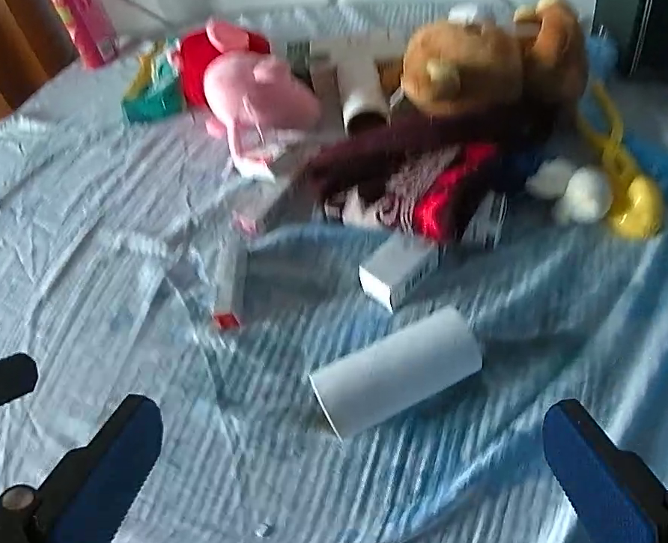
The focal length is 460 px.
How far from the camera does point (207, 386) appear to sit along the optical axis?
32.1cm

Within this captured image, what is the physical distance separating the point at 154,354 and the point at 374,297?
0.179m

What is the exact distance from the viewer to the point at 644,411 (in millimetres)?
247

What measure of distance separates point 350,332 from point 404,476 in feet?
0.357

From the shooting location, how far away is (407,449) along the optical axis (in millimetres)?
274

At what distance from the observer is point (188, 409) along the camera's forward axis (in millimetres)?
314

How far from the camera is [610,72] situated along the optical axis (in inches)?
16.89

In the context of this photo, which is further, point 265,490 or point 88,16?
point 88,16

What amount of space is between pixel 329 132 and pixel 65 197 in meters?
0.325

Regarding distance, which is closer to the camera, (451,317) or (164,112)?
(451,317)

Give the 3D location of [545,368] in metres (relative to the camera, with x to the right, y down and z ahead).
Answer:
(0.142, 0.066, 0.283)

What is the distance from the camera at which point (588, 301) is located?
302 mm

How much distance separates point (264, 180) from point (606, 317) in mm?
303

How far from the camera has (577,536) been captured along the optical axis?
21.7 centimetres

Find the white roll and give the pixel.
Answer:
(395, 380)

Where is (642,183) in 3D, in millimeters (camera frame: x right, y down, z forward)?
(236, -67, 291)

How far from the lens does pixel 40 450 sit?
0.311 metres

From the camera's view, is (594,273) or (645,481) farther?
(594,273)
